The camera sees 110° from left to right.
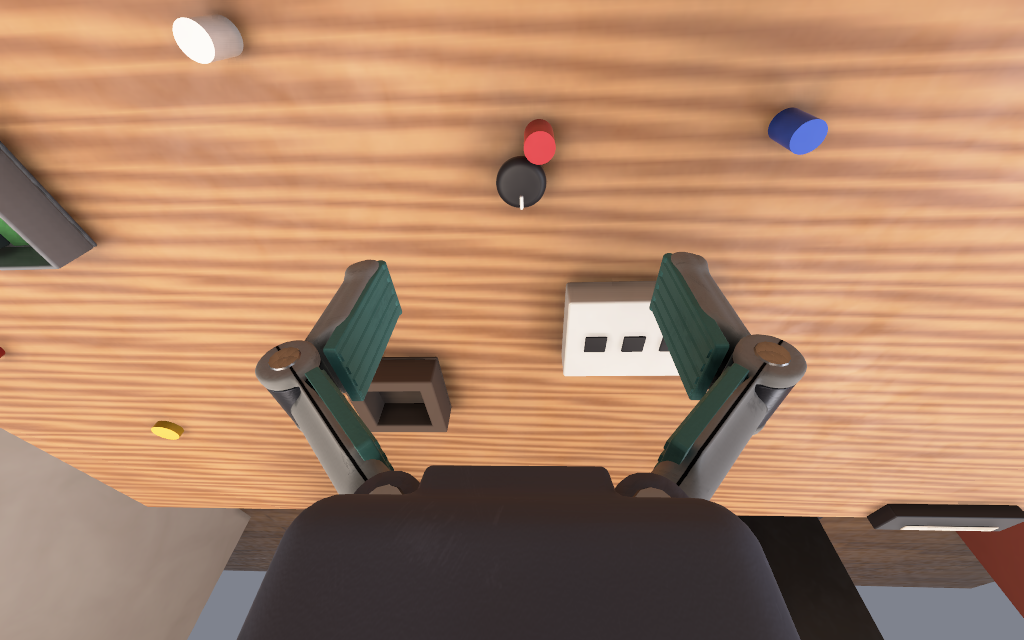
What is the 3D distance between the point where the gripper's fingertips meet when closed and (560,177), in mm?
109

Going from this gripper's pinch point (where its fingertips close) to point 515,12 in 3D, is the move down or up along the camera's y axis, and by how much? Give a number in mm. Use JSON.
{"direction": "up", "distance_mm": 126}

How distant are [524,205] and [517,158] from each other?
0.025 metres

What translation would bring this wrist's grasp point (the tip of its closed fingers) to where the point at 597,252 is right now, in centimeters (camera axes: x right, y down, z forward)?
(5.5, -3.2, 11.4)

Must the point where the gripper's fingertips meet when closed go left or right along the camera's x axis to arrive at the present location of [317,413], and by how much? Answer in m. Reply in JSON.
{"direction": "left", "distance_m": 0.049}

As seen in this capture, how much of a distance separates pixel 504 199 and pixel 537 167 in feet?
0.082

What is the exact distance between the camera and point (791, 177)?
21.1 centimetres

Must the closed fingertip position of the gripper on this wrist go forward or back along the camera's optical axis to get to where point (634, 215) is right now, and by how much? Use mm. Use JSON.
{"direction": "forward", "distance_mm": 95}

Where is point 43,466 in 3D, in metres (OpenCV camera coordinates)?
(-2.050, 0.641, 1.594)

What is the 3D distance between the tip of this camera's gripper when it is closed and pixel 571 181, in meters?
0.111

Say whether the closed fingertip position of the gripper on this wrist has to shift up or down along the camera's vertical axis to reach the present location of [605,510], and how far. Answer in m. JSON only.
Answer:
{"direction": "down", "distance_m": 0.041}

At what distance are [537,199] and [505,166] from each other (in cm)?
2.5

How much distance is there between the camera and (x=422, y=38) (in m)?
0.173

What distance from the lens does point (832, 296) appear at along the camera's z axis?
0.881ft

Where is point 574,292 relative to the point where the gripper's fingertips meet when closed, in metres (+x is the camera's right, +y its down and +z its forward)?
(0.040, -0.006, 0.121)

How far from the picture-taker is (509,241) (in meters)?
0.246

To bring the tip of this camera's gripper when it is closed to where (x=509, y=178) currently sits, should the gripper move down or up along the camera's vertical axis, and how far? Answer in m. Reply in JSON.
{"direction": "up", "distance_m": 0.063}

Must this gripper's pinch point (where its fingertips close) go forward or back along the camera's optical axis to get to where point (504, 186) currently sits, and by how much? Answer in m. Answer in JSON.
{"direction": "forward", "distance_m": 0.064}

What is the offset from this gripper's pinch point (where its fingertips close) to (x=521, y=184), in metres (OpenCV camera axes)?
(0.001, -0.060, 0.063)

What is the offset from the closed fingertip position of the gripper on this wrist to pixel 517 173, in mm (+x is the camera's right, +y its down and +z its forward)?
(-1, -64, 59)
